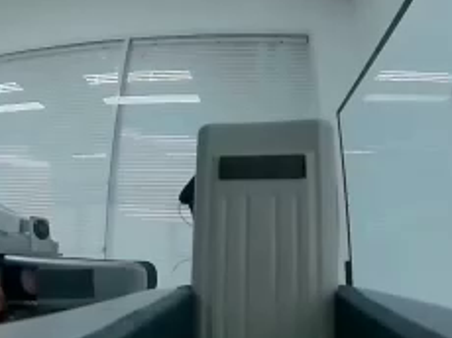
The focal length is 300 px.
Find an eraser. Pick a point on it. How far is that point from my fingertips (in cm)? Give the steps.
Where the fingertips would meet: at (244, 283), depth ≈ 10.7 cm
Eraser: at (266, 260), depth ≈ 9.3 cm
Forward = object depth - fingertip depth = 9.3 - 10.7 = -1.4 cm
Right of the fingertips ≈ 0.8 cm
Down from the fingertips ≈ -1.5 cm
Distance = √(forward² + right² + down²) = √((-1.4)² + 0.8² + (-1.5)²) = 2.2 cm
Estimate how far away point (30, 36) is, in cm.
174.2
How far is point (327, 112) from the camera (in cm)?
158.0
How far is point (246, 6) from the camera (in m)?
1.770
